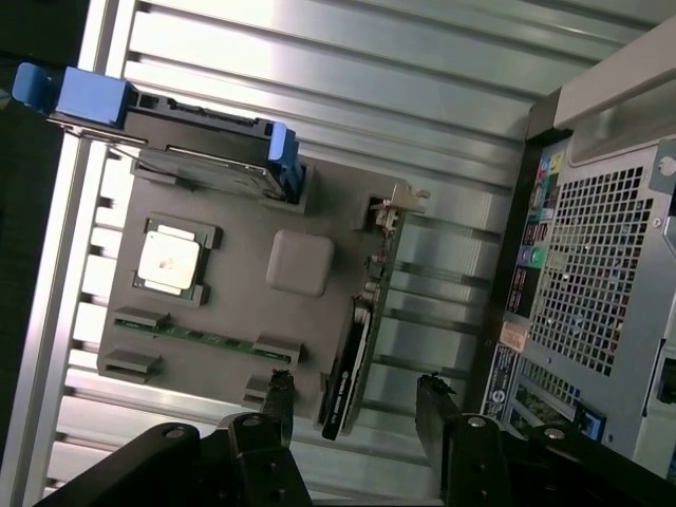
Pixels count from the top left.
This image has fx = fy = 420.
- Could you tell me how far apart the spot at column 655, row 108 and the spot at column 280, row 56 really are? Use mm. Tell me briefly.
- About 260 mm.
- which one is more distant the spot at column 254, row 89 or the spot at column 245, row 171
Tell me briefly.
- I think the spot at column 254, row 89.
- depth of the spot at column 308, row 438
Use mm. Tell me briefly.
- Roughly 352 mm.
- Distance between the spot at column 245, row 171 and the spot at column 659, row 136 please
Use mm. Tell me briefly.
- roughly 209 mm
